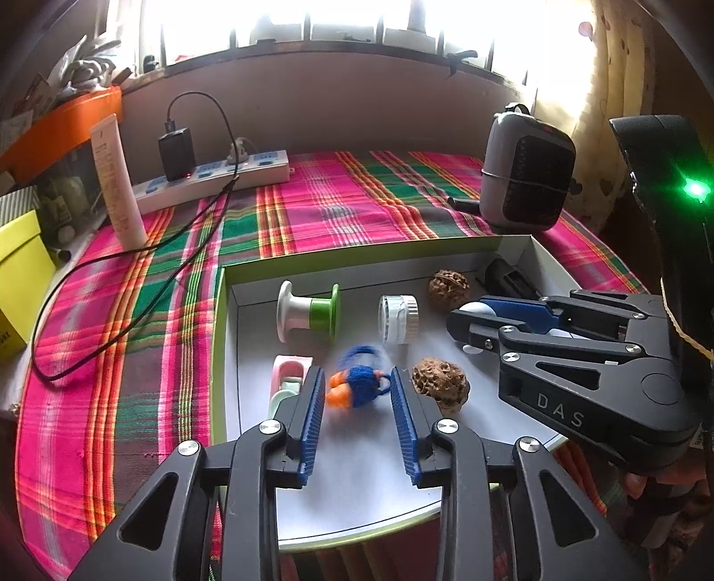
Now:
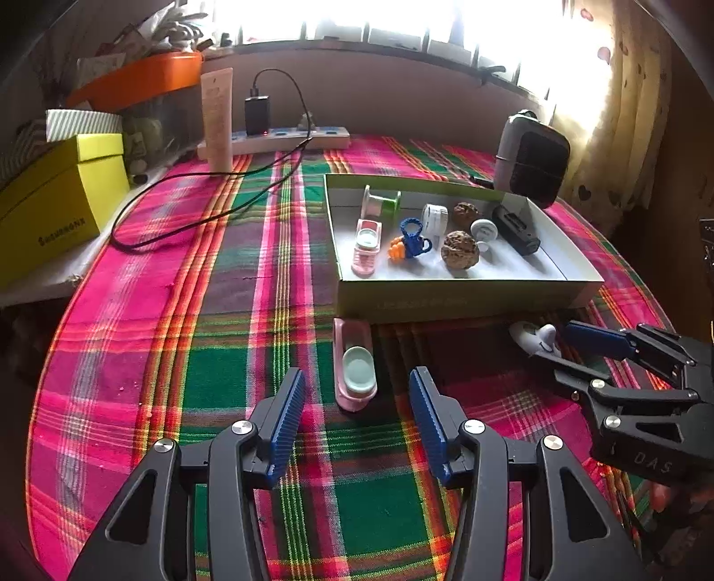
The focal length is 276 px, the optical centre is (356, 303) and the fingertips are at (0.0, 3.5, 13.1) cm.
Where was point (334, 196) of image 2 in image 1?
[246, 293]
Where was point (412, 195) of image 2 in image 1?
[364, 272]
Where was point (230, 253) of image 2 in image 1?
[128, 408]
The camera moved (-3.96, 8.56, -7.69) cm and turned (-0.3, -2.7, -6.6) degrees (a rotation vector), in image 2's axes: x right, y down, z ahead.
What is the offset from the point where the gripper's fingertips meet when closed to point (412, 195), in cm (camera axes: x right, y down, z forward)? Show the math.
Same point in image 1: (364, 272)
Lens distortion: too large to triangulate
Depth by eye ≈ 25.6 cm
Right of the camera ≈ 5.5 cm
Down from the camera ≈ -10.7 cm
From the fingertips = (right, down, depth) - fingertips = (5.5, -10.7, 25.6) - (0.0, 3.5, 13.1) = (5.5, -14.2, 12.5) cm
Between the fingers? no
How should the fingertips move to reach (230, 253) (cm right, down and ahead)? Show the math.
Same point in image 1: (128, 408)
Lens distortion: too large to triangulate
Depth by eye ≈ 19.8 cm
Right of the camera ≈ -10.0 cm
Down from the camera ≈ -3.9 cm
From the fingertips = (right, down, depth) - fingertips = (-10.0, -3.9, 19.8) - (0.0, 3.5, 13.1) = (-10.0, -7.4, 6.7) cm
Between the fingers? no
